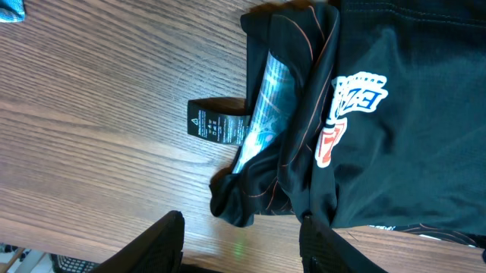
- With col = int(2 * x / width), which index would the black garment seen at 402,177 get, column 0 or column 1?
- Column 1
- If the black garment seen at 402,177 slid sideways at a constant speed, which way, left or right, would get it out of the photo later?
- Left
